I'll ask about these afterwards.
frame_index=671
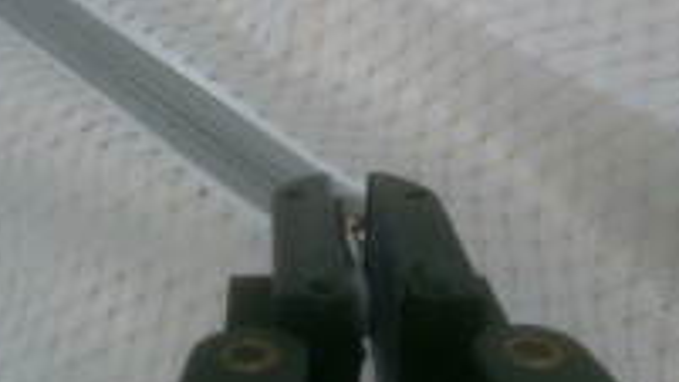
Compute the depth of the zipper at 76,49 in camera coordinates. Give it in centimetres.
18.5
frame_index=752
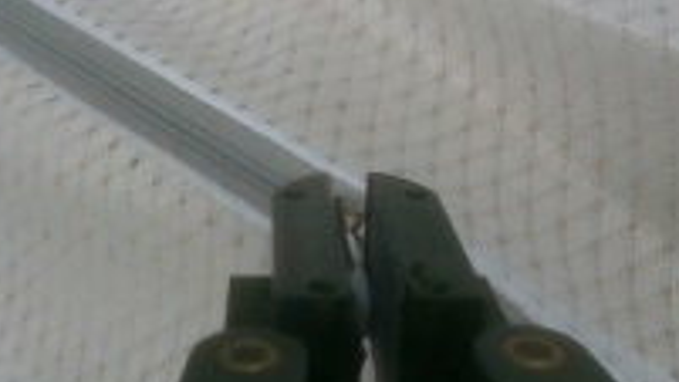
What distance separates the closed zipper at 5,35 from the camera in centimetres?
19.5
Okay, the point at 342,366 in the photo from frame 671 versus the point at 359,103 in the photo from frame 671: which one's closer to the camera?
point at 342,366 in the photo from frame 671
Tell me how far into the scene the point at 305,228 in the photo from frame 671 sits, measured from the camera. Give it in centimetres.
9.3
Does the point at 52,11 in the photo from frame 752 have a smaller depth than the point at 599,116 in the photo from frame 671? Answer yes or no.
no
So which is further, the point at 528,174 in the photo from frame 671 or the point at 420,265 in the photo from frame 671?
point at 528,174 in the photo from frame 671
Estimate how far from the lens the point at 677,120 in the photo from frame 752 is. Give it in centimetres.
13.8
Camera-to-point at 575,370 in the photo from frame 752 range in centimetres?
7.0
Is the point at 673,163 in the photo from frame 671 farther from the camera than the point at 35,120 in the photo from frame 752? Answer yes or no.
no
